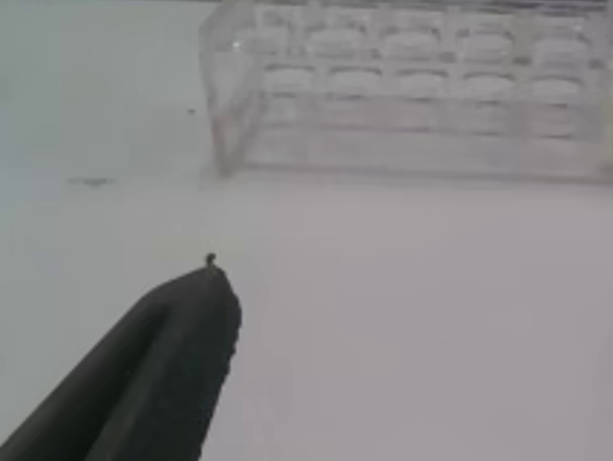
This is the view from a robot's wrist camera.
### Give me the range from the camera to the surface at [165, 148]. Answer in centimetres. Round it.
Somewhere near 54 cm.

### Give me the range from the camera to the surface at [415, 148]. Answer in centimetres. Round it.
Somewhere near 49 cm.

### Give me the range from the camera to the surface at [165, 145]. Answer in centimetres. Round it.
Somewhere near 54 cm.

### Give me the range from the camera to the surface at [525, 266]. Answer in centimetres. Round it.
Somewhere near 42 cm.

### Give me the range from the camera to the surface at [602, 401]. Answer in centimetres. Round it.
Somewhere near 34 cm.

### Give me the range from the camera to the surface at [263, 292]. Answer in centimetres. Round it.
Somewhere near 42 cm.

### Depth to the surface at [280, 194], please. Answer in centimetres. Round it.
Maybe 49 cm.

